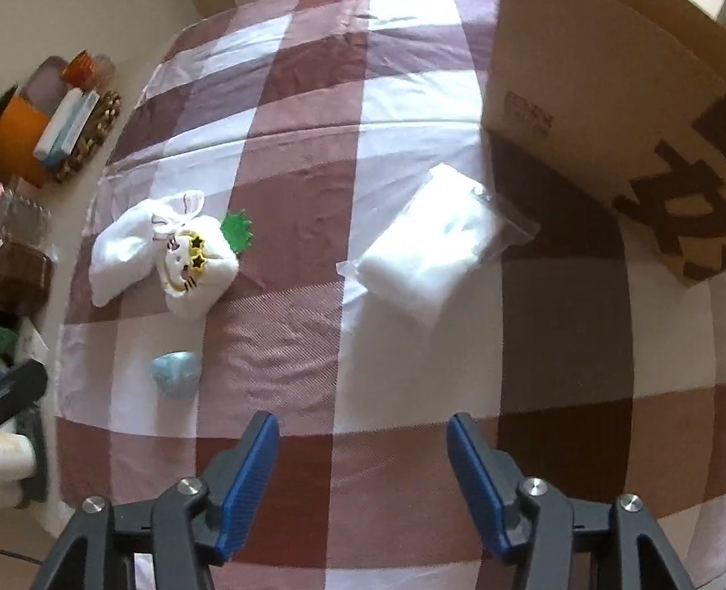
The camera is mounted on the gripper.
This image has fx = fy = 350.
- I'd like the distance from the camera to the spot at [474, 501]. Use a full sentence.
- The spot at [474, 501] lies at roughly 79mm from the camera.
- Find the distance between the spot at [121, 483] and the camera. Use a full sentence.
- The spot at [121, 483] is at a depth of 218mm.
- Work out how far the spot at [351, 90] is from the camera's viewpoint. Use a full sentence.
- In this image, the depth of the spot at [351, 90] is roughly 287mm.
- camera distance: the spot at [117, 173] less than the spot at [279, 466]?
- No.
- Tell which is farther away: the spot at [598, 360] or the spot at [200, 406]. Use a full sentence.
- Out of the spot at [598, 360] and the spot at [200, 406], the one further from the camera is the spot at [200, 406].
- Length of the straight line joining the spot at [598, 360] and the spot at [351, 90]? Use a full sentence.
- The distance from the spot at [598, 360] to the spot at [351, 90] is 306mm.
